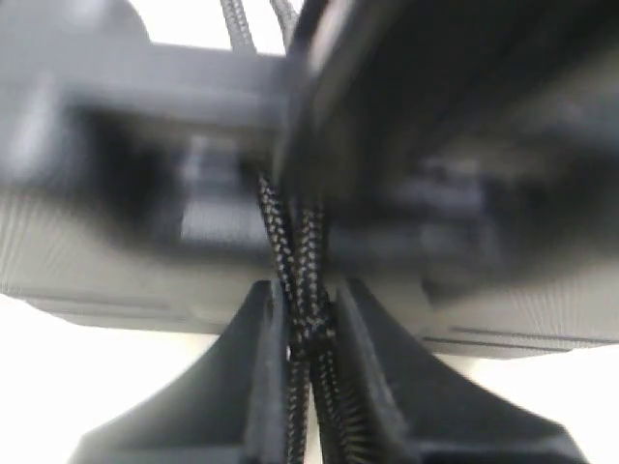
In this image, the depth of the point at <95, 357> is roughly 27.2 centimetres.
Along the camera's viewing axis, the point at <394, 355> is 7.8 centimetres out.
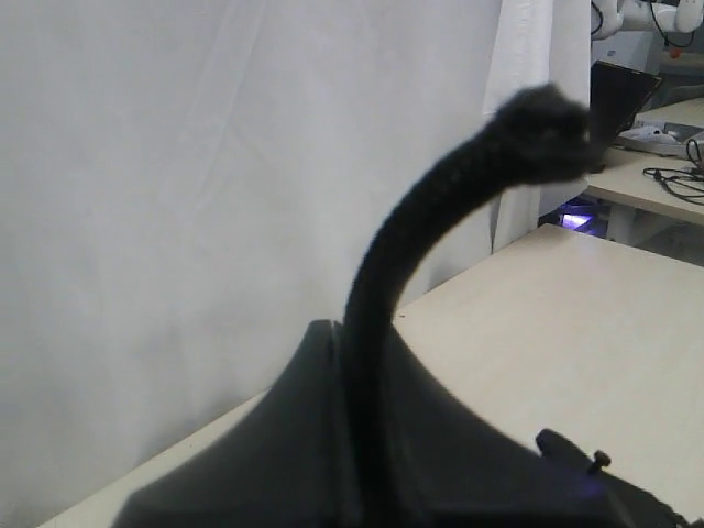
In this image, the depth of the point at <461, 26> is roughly 69.0 centimetres.
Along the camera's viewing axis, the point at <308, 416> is 7.6 centimetres out.
